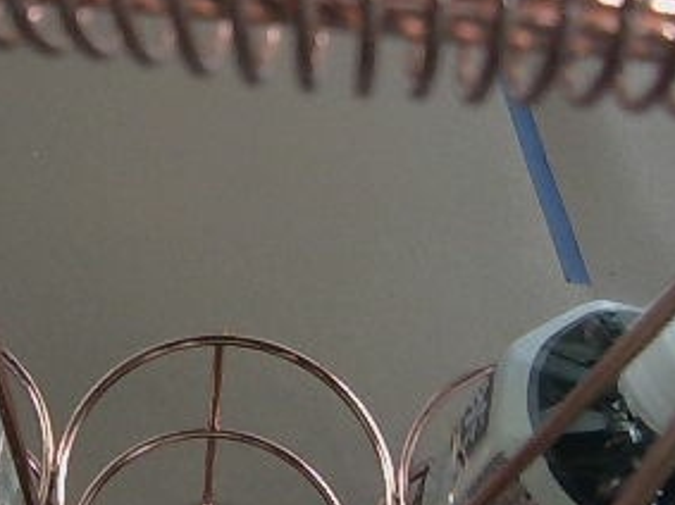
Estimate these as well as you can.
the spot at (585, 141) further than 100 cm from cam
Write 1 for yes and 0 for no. 0
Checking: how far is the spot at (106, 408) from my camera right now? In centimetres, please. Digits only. 41
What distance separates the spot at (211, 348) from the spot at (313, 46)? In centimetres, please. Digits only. 35
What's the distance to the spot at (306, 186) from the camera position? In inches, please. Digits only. 19
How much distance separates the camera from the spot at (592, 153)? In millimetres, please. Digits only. 522
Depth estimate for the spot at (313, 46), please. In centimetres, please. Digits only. 9
